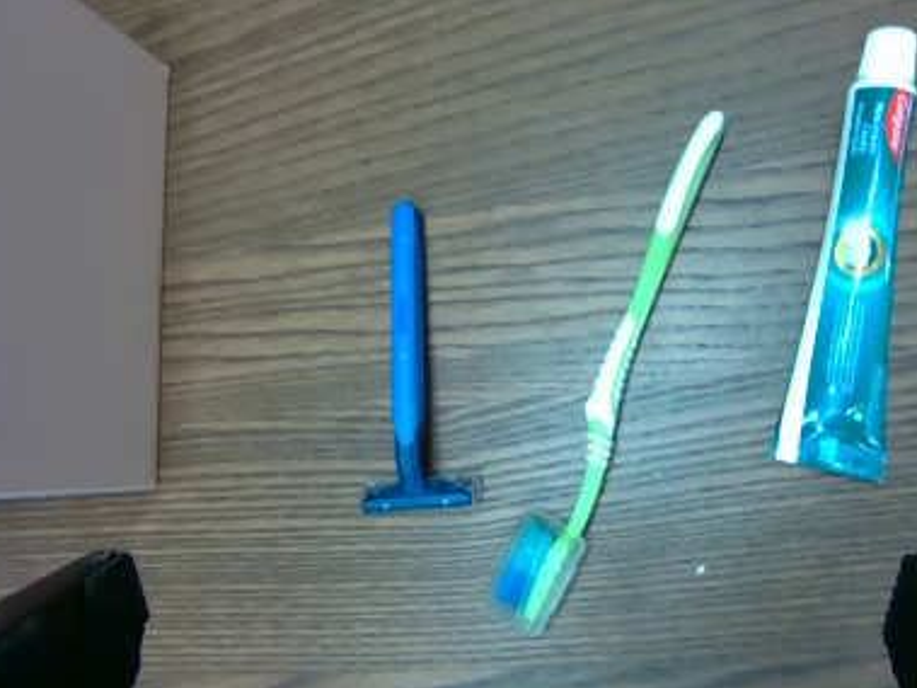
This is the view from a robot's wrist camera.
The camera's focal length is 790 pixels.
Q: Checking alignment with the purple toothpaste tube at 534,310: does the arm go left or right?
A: no purple toothpaste tube in this image
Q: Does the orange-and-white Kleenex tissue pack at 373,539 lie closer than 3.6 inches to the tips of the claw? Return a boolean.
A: orange-and-white Kleenex tissue pack not visible
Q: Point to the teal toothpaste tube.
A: 855,294
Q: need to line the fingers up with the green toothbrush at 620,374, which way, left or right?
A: right
